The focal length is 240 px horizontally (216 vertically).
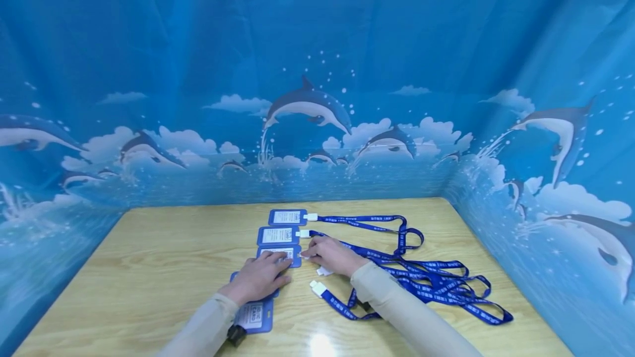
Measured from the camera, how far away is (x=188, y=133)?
519 millimetres

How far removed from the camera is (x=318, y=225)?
26.51 inches

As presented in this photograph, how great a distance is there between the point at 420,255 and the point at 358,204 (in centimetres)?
23.5

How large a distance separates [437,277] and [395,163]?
0.326 metres

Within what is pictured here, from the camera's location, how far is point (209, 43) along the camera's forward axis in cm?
39.9

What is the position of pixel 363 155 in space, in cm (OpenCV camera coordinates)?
(11.8, -6.7, 61.5)

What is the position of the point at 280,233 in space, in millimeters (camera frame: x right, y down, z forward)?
(-103, 165, 644)

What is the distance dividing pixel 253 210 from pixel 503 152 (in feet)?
2.260

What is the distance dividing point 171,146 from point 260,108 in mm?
235

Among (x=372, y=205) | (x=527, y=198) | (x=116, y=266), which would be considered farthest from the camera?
(x=372, y=205)

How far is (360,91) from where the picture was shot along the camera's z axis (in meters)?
0.488

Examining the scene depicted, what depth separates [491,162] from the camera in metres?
0.615

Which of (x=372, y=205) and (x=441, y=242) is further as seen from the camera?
(x=372, y=205)

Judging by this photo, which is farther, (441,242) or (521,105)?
(441,242)

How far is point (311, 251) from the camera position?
542 mm

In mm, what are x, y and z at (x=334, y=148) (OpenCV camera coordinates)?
(42, -85, 585)

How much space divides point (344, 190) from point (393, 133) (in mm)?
236

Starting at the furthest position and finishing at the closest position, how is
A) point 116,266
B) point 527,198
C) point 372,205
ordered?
point 372,205 → point 116,266 → point 527,198

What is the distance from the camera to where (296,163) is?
62.0cm

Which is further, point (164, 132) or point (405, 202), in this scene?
point (405, 202)

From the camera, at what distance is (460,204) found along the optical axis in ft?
2.393

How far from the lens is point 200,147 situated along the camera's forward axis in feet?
1.794

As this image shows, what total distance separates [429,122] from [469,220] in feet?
1.170
